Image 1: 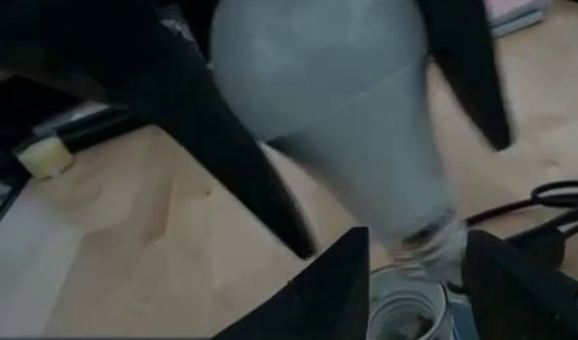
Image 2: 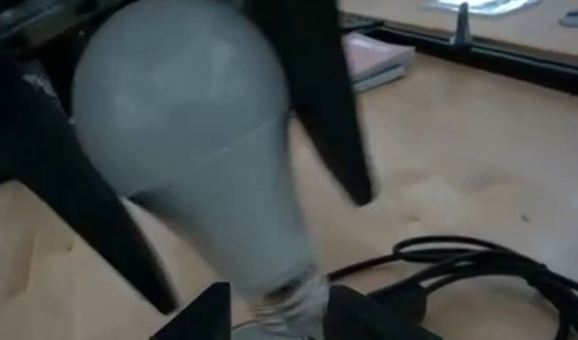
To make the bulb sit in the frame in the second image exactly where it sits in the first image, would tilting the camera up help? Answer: No.
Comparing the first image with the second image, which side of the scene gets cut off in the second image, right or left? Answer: Left.
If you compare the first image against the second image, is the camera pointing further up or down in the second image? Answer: Up.
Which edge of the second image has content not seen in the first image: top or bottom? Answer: Top.
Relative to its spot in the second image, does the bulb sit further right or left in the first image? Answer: Right.
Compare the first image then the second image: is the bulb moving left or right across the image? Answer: Left.
